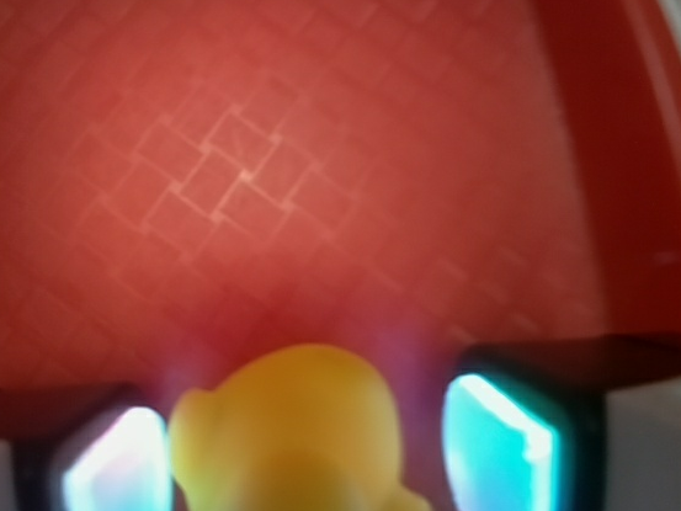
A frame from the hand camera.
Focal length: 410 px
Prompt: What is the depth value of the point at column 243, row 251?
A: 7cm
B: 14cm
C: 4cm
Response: A

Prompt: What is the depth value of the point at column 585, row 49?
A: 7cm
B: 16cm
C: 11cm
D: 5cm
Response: A

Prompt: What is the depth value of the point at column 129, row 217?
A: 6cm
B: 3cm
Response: A

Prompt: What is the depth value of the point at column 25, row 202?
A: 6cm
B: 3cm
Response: A

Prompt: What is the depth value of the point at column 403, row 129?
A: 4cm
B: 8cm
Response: B

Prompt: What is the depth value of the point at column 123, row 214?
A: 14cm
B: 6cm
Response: B

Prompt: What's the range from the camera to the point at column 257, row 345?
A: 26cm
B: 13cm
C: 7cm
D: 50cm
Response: C

